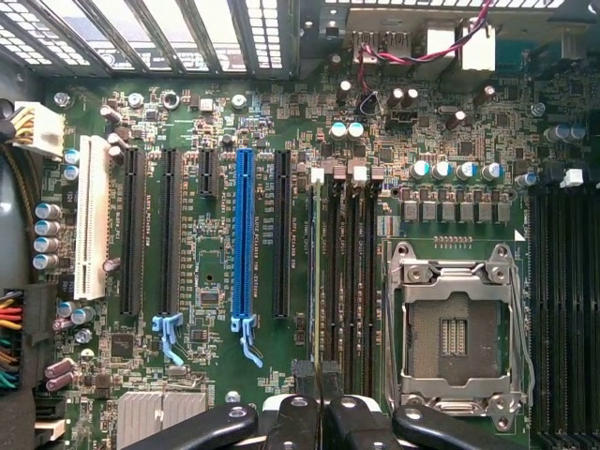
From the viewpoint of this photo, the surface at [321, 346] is 7.9 inches away.
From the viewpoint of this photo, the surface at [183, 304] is 8.0 inches away.
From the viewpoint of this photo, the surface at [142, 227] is 7.9 inches away.
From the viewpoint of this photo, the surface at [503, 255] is 8.1 inches away.
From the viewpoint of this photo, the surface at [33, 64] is 7.7 inches away.
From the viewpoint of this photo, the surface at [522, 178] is 8.1 inches away.
